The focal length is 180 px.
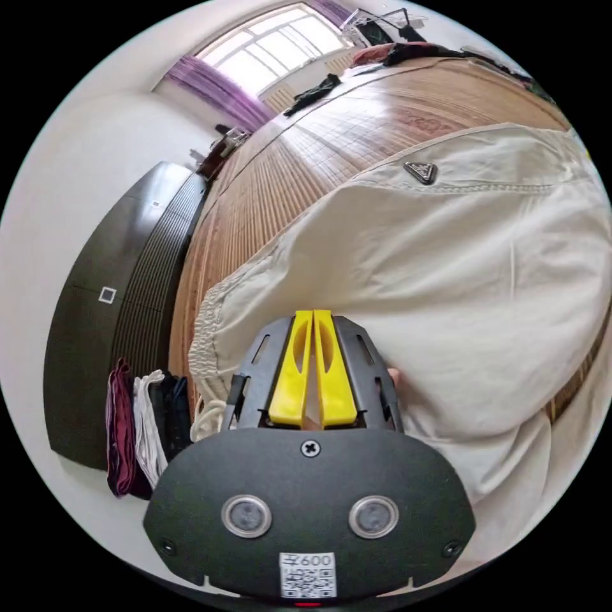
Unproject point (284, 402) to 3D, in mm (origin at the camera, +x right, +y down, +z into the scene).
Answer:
(-10, 36, 67)

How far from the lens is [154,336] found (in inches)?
31.70

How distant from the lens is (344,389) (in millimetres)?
71

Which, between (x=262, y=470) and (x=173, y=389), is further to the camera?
(x=173, y=389)

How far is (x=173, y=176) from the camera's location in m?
1.263

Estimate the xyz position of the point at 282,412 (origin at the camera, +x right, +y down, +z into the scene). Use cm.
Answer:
(-1.0, 3.8, 6.3)

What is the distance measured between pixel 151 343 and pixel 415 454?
118.6 centimetres

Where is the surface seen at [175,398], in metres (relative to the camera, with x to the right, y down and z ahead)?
(-0.392, 0.252, 0.407)

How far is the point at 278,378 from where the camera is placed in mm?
76

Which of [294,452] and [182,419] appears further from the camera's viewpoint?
[182,419]

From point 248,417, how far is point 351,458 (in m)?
0.040

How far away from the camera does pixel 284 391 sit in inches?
2.78

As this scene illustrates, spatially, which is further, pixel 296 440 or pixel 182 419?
pixel 182 419

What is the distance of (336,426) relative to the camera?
6.1cm

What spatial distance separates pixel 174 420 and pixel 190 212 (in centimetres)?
172.5

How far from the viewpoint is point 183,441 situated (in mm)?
348

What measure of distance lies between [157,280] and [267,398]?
1.320m

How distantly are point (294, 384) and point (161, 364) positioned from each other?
1.106m

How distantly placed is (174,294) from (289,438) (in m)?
1.302

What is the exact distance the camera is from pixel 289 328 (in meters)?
0.105

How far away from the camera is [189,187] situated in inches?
55.09
